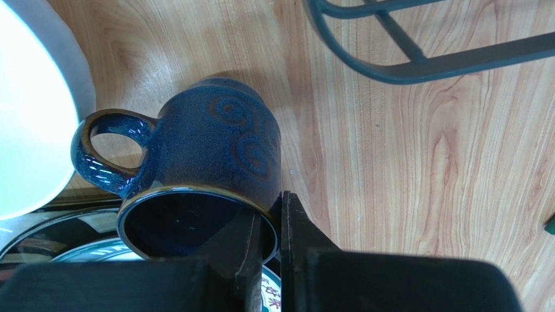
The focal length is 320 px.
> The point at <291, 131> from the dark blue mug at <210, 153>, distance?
10.6 centimetres.
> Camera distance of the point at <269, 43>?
17.8 centimetres.
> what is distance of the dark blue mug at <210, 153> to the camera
11.0 centimetres.
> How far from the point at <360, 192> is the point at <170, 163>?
17.2 centimetres.
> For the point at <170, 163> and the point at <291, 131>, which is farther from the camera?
The point at <291, 131>.
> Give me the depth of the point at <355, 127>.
21.4 centimetres.
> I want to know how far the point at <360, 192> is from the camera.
24.6 centimetres.
